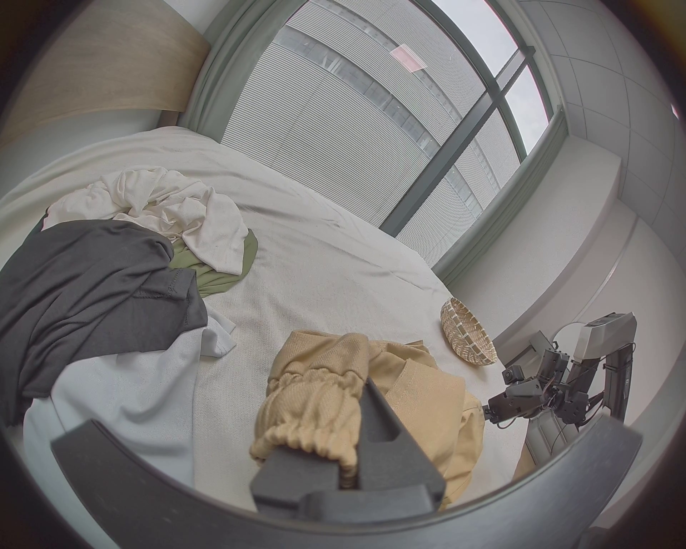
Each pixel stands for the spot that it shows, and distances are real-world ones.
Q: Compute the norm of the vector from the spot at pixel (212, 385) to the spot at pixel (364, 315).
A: around 11.8 inches
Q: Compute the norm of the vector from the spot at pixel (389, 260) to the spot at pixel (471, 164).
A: around 50.5 inches
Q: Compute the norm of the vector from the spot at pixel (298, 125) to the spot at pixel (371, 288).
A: around 40.8 inches
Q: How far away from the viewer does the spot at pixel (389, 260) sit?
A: around 31.7 inches
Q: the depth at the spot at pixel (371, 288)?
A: around 19.3 inches
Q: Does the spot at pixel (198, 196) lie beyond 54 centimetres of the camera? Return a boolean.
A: false
